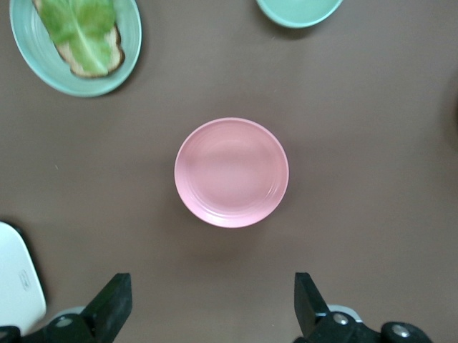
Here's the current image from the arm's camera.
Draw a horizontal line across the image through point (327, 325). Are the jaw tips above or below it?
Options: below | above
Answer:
above
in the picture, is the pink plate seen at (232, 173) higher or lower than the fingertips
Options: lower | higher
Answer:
higher
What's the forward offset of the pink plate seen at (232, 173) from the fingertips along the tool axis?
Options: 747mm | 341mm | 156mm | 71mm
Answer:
341mm
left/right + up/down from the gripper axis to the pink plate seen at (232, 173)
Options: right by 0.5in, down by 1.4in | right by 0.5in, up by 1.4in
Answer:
right by 0.5in, up by 1.4in
